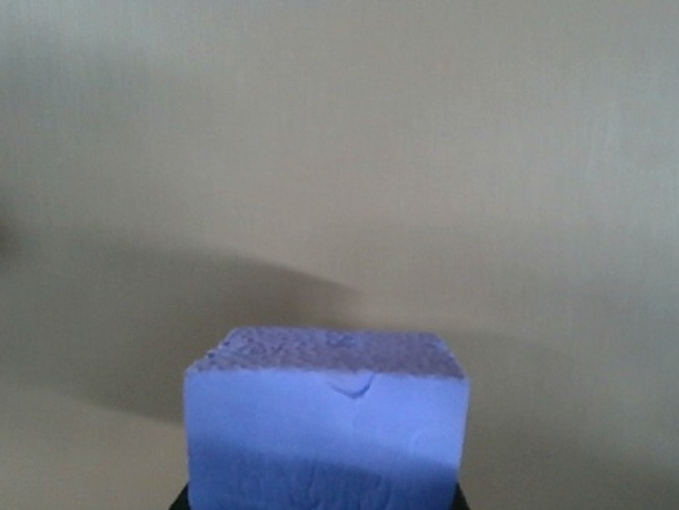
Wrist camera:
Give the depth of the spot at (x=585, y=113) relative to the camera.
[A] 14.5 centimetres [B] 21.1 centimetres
B
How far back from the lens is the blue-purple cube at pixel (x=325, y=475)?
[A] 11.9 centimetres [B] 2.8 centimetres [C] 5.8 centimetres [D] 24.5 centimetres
A
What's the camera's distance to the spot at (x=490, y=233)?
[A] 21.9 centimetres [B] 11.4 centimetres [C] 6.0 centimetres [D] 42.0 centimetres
A
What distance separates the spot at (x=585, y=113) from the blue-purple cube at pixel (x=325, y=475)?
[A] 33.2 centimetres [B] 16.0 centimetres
B
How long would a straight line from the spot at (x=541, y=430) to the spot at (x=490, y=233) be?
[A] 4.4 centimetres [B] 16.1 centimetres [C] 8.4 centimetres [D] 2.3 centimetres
C
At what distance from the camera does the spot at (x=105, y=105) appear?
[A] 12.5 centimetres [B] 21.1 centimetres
B
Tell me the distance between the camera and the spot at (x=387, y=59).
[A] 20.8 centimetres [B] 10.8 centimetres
A
